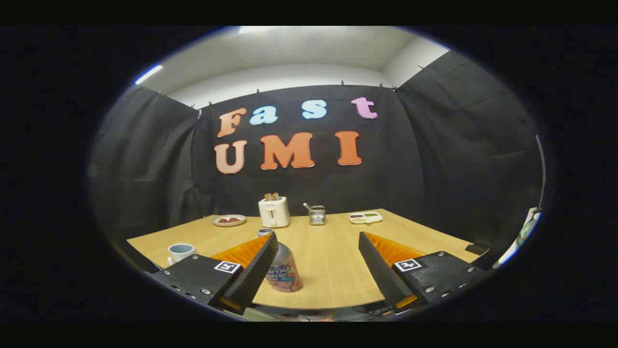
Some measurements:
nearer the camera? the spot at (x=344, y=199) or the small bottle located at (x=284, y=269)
The small bottle located at (x=284, y=269)
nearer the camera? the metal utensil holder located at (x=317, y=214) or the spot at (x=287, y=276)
The spot at (x=287, y=276)
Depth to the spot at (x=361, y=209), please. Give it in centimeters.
Around 91.7 centimeters
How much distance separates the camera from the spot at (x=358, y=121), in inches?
Around 35.8 inches
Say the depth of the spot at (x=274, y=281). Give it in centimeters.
Around 21.6 centimeters
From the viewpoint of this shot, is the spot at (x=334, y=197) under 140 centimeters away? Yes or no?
Yes
